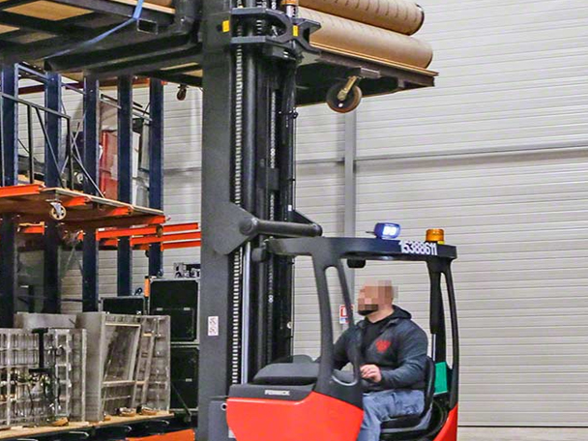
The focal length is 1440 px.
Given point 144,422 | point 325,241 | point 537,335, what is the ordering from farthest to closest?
point 537,335
point 144,422
point 325,241

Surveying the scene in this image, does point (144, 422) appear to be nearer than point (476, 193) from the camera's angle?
Yes

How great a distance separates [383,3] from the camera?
33.7 feet

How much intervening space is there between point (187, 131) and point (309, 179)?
89.6 inches

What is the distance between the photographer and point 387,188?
21985 mm

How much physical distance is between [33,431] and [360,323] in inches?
232

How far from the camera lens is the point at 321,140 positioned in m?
22.3

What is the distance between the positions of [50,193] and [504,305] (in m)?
8.07

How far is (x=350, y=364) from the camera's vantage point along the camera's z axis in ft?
29.3

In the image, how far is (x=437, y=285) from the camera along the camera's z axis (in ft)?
29.3

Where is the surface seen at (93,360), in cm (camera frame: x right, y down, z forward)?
(-218, 153, 1565)

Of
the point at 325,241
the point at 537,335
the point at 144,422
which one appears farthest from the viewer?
the point at 537,335

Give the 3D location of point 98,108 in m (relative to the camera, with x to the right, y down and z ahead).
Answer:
(-2.66, -1.53, 19.60)

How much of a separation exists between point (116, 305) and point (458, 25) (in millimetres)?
7005

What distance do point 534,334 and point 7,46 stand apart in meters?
13.4

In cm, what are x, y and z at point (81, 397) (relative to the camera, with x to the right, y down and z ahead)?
(-222, 187, 1510)

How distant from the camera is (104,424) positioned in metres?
15.3

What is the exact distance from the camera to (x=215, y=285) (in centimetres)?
875

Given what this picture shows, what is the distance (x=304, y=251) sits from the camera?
27.1 feet

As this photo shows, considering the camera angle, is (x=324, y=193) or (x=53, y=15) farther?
(x=324, y=193)

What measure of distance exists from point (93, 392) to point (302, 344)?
7.21 metres

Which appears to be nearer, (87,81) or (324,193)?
(87,81)

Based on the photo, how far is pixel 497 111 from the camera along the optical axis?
21452 millimetres
